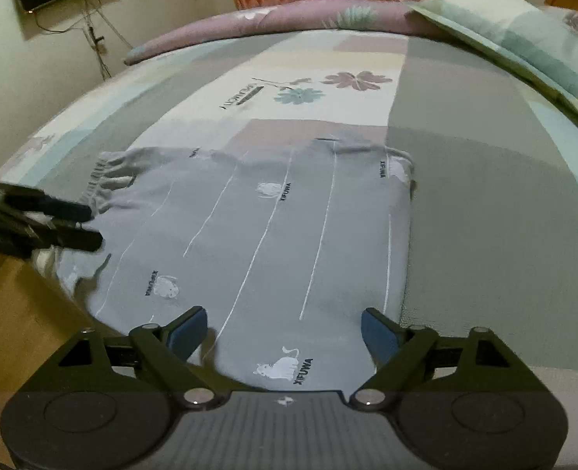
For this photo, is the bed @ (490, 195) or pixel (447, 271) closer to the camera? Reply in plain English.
Of the two, the bed @ (490, 195) and pixel (447, 271), the one nearest the camera is pixel (447, 271).
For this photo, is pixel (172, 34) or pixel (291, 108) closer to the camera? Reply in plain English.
Of the two, pixel (172, 34) and pixel (291, 108), the one nearest the camera is pixel (291, 108).
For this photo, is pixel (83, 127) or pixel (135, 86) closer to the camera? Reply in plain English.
Of the two, pixel (83, 127) and pixel (135, 86), the one nearest the camera is pixel (83, 127).
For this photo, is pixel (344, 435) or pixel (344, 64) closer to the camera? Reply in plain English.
Of the two, pixel (344, 435) and pixel (344, 64), the one nearest the camera is pixel (344, 435).
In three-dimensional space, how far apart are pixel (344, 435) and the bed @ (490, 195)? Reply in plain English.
Taking depth into account, pixel (344, 435) and the bed @ (490, 195) are 23.5 centimetres apart.
